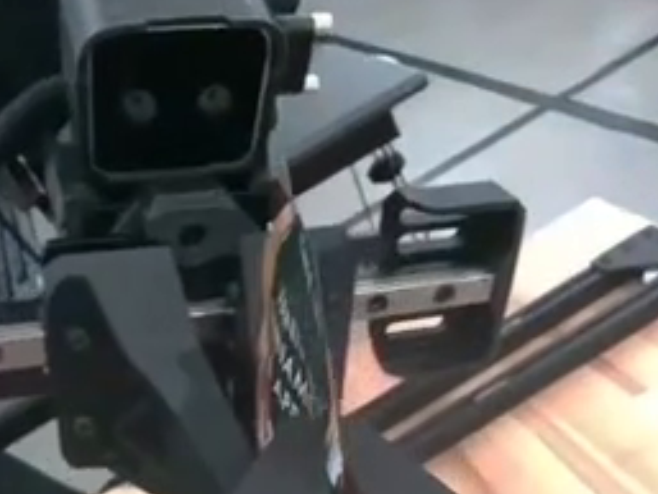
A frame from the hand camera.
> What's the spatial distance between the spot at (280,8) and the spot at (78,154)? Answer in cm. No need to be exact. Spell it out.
Six centimetres
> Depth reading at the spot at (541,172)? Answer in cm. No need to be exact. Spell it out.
Two hundred seventy-three centimetres
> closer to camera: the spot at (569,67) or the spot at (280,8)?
The spot at (280,8)
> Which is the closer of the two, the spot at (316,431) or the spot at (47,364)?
The spot at (316,431)
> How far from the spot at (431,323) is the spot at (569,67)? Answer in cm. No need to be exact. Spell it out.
Three hundred twenty-four centimetres
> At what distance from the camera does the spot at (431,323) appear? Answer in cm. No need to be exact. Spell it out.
Twenty-five centimetres
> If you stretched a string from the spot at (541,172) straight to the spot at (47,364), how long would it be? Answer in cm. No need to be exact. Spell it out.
Two hundred sixty-five centimetres
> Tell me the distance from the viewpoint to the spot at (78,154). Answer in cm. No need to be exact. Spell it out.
Twenty-one centimetres
